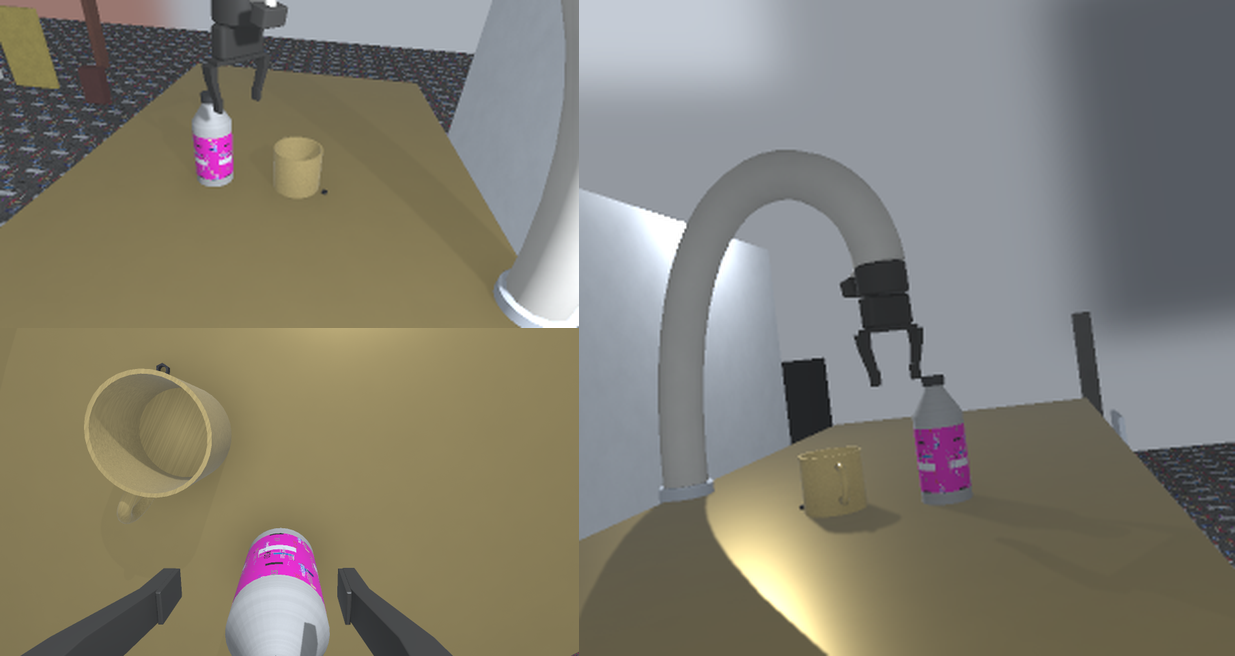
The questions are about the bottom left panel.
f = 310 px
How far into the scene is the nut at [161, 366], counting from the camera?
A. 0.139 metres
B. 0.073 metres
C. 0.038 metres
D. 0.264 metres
D
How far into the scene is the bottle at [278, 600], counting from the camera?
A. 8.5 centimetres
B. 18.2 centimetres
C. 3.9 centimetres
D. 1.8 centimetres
B
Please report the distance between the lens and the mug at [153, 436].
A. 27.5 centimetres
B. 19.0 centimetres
A
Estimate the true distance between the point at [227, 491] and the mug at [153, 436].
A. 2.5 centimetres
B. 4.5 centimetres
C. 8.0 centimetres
C
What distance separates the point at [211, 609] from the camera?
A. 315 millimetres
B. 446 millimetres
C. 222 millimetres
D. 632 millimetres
A
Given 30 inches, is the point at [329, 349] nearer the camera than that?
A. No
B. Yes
B
